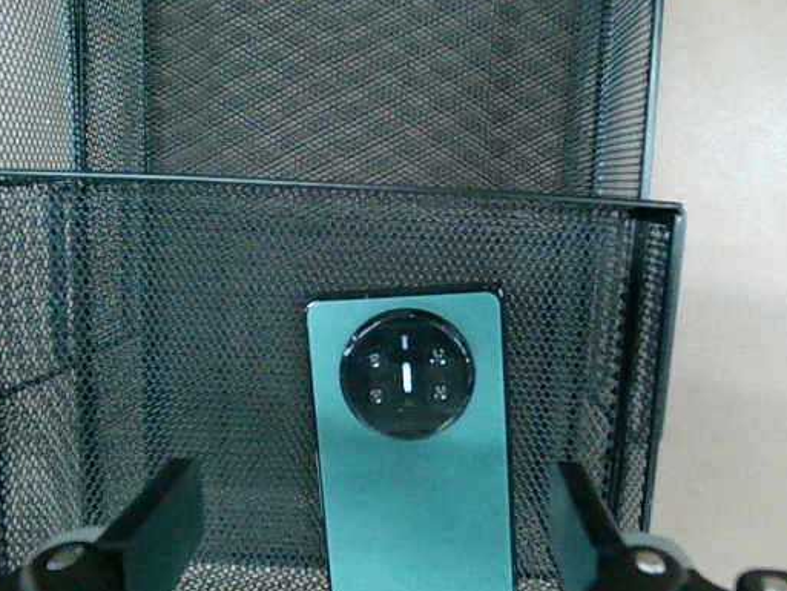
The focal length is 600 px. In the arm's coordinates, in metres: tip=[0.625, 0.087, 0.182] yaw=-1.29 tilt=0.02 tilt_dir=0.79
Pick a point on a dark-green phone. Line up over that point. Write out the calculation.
Dark-green phone: at (410, 473)
Spot straight below the gripper: (390, 417)
Offset right in the image ≈ 0.007 m
Offset up in the image ≈ -0.022 m
Image right, in the arm's axes = (cos(yaw), sin(yaw)) = (cos(-1.29), sin(-1.29)) = (0.277, -0.961)
Image up, in the arm's axes = (-sin(yaw), cos(yaw)) = (0.961, 0.277)
Move = offset right × image right + offset up × image up = 0.007 × (0.277, -0.961) + (-0.022) × (0.961, 0.277) = (-0.019, -0.013) m
Goal = tip + move = (0.625, 0.087) + (-0.019, -0.013) = (0.606, 0.074) m
Distance to move = √((-0.019)² + (-0.013)²) = 0.023 m
Lined up before the move (within 0.02 m)? 0.023 ≥ 0.02, so no
